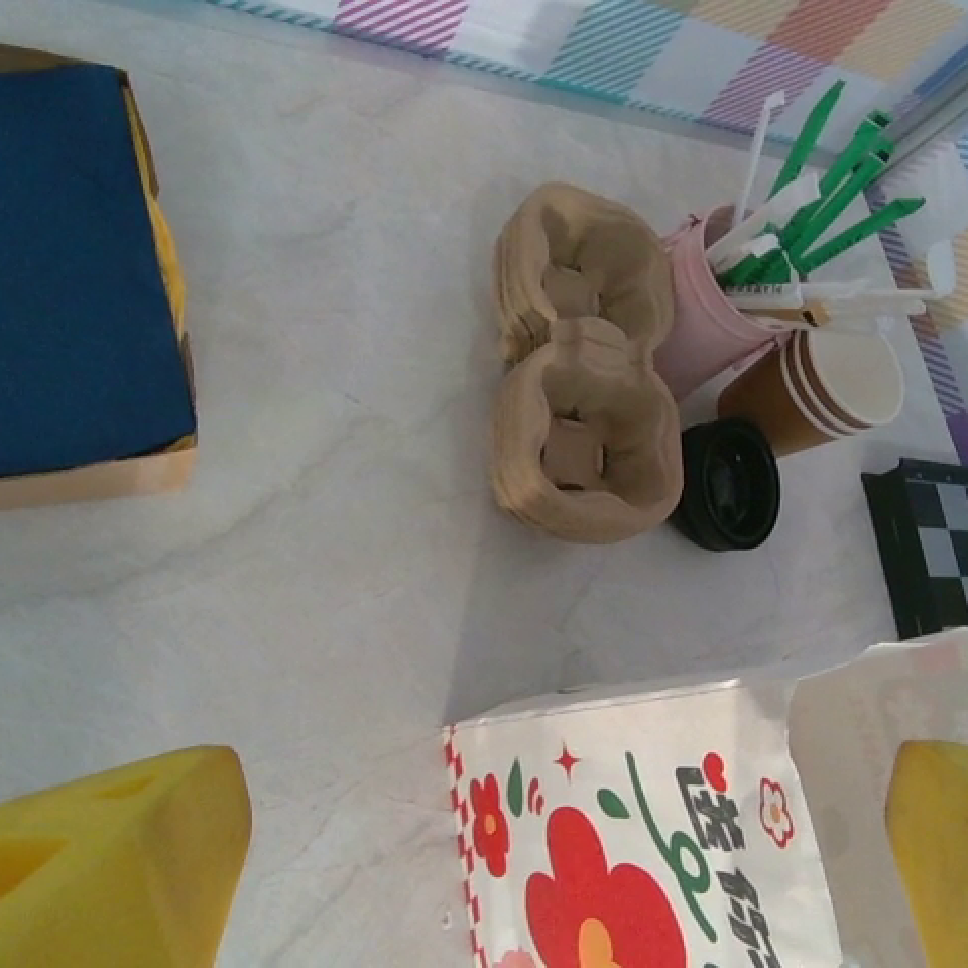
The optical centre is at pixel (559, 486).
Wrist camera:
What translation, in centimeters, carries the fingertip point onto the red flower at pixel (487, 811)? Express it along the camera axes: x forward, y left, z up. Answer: 28.4, 3.5, -12.0
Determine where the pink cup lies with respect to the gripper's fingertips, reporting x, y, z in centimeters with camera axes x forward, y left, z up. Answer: 41.2, -9.7, 13.2
